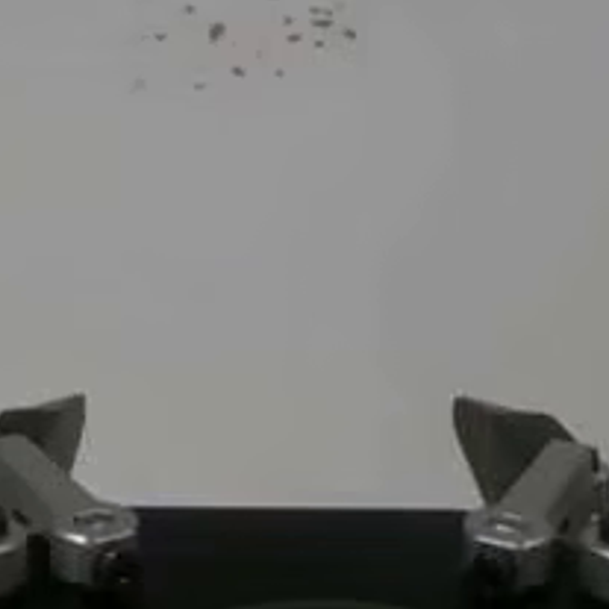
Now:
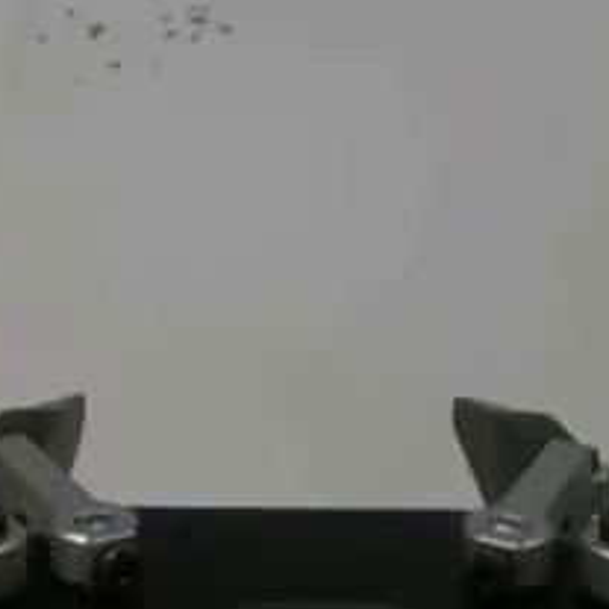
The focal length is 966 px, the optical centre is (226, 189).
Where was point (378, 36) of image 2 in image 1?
[513, 51]
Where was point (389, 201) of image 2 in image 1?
[531, 241]
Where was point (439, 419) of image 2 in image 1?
hidden
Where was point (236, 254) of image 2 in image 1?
[370, 292]
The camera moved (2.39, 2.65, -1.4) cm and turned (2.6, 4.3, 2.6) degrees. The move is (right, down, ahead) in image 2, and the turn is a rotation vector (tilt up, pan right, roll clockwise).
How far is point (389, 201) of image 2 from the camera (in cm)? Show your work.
In image 1: (531, 241)
Lens distortion: small
With the camera's turn undone = (531, 241) rotated by (-2.6, -4.3, -2.6) degrees = (457, 272)
Parallax in y = 272 - 201 = 71 px
Pixels from centre = 272 - 189 = 83 px
Depth = (focal length * move down - pixels from centre * move ahead) / parallax = (966 * 2.65 - 83 * (-1.4)) / 71 = (2559.9 - (-116.2)) / 71 = 2676.1 / 71 = 37.7 cm
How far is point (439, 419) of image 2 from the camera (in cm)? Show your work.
In image 1: hidden, so can't triangulate
Estimated depth: about 29.2 cm
